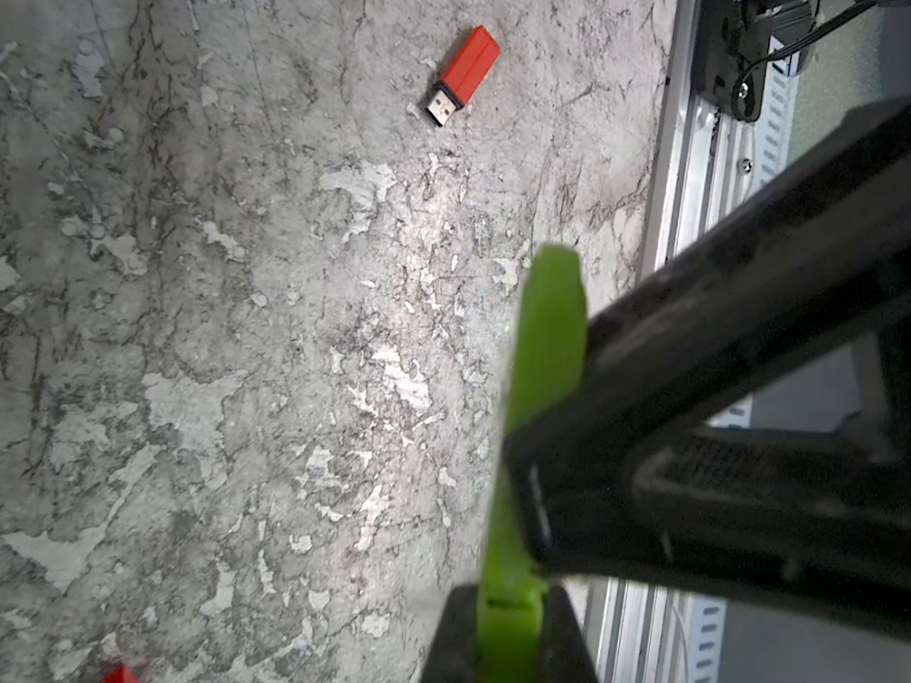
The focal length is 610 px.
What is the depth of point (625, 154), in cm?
36.7
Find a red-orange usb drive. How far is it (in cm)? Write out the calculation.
Location: (478, 53)
Opposite edges: (434, 120), (491, 36)
Apparent span = sqrt((491 - 434)^2 + (120 - 36)^2) = 102 px
Actual span ≈ 5.0 cm
Distance = focal length * actual span / apparent span = 610 * 5.0 / 102 = 29.9 cm
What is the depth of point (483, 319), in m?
0.307
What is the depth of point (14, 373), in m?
0.198
